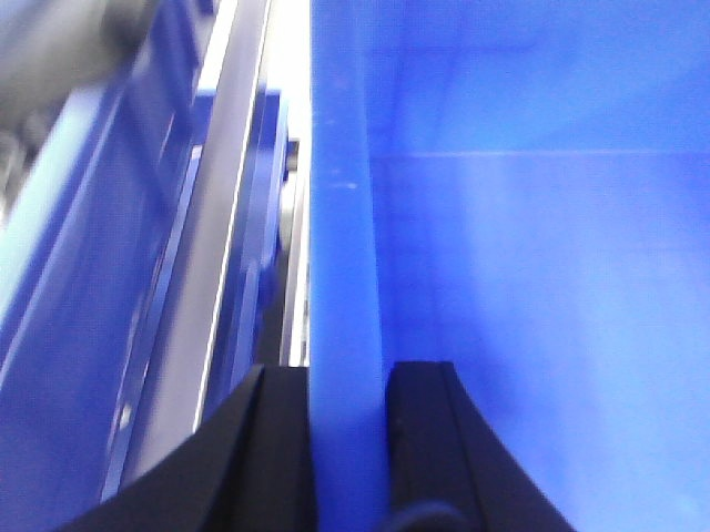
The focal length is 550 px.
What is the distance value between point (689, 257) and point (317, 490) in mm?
310

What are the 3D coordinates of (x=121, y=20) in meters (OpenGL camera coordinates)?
(-0.101, 0.101, -0.253)

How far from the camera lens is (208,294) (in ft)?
1.208

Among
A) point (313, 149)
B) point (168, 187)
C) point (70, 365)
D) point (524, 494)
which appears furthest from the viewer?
point (168, 187)

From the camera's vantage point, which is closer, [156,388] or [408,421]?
[408,421]

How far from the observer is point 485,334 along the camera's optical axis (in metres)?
0.285

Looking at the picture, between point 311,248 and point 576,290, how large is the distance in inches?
8.67

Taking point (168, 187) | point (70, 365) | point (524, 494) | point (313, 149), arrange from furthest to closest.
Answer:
point (168, 187) > point (70, 365) > point (313, 149) > point (524, 494)

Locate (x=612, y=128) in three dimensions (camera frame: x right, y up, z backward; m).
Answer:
(0.159, 0.066, -0.325)

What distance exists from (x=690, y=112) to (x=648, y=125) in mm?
23

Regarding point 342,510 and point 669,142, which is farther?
point 669,142

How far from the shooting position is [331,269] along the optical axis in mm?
117

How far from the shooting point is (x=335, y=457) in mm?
92

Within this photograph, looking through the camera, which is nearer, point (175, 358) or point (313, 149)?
point (313, 149)

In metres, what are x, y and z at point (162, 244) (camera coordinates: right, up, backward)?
(-0.129, -0.003, -0.395)

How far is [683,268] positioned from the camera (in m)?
0.316

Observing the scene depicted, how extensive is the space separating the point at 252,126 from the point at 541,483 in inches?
13.48

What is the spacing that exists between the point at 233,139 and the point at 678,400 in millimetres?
351

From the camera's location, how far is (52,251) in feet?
0.712

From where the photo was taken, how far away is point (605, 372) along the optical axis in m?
0.278

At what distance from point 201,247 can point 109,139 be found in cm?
13.1

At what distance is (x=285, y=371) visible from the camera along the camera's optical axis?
10.7 cm

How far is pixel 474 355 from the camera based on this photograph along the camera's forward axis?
280mm
